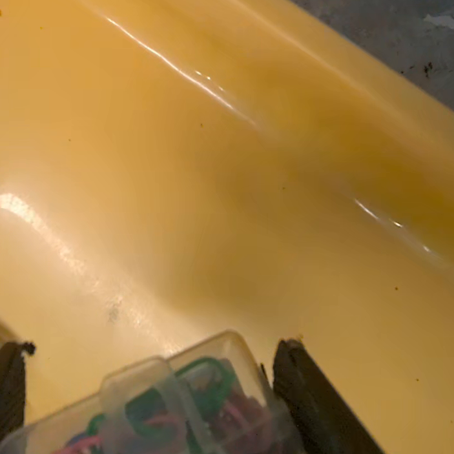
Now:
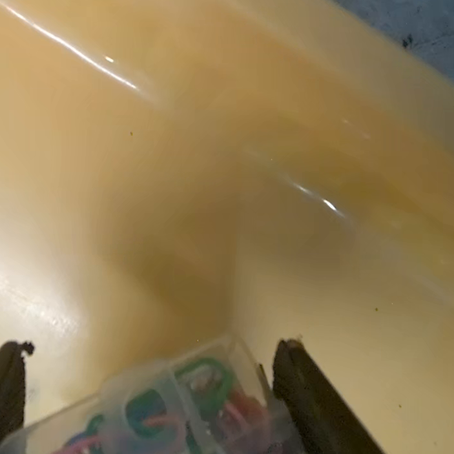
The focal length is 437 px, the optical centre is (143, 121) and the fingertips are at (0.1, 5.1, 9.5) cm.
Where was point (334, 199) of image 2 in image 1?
[365, 197]
